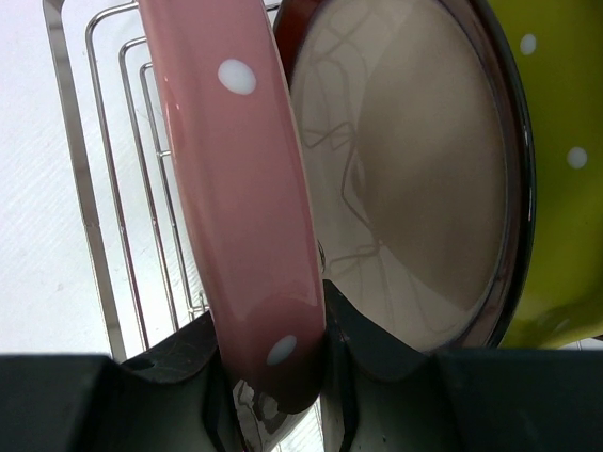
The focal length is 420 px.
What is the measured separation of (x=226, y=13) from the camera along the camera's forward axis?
7.8 cm

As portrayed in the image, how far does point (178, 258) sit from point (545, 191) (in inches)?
9.27

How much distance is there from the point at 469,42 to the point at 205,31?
8.9 centimetres

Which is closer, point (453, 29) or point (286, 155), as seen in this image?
point (286, 155)

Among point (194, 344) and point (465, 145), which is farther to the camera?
point (465, 145)

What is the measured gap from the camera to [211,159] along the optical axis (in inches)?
3.04

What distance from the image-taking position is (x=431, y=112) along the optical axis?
6.03 inches

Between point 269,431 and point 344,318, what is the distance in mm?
34

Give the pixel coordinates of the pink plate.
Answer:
(235,166)

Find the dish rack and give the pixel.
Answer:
(106, 188)

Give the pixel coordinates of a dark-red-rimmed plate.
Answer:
(405, 166)

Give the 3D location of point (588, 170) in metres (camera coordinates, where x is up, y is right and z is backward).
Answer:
(0.019, 0.096, -0.143)

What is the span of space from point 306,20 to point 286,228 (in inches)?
6.54

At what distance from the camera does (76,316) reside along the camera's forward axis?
304mm

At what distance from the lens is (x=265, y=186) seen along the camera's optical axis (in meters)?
0.083

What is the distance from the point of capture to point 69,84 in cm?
20.5

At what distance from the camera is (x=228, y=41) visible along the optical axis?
0.255 ft

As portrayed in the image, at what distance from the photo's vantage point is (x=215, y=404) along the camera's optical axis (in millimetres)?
71

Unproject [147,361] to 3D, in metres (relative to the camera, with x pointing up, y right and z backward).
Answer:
(-0.025, -0.028, -0.075)

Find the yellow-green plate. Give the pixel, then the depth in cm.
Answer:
[566, 134], 14.8 cm

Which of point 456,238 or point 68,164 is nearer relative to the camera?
point 456,238
